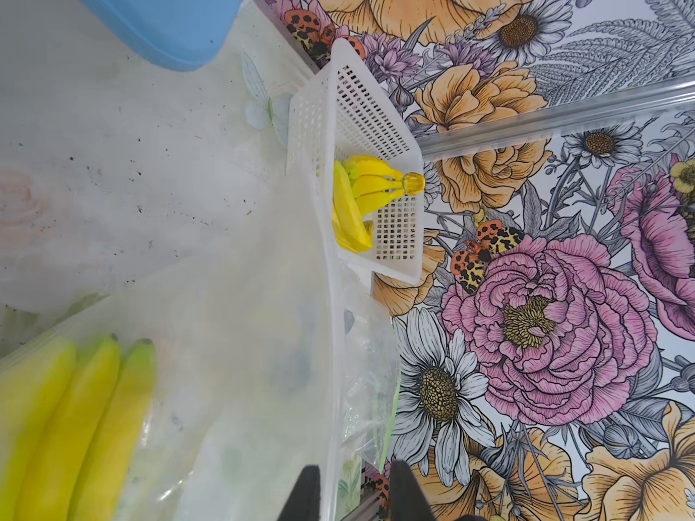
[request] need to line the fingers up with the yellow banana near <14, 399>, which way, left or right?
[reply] left
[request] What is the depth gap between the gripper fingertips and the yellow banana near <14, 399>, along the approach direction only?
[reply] 9.4 cm
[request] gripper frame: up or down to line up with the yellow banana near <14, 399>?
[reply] down
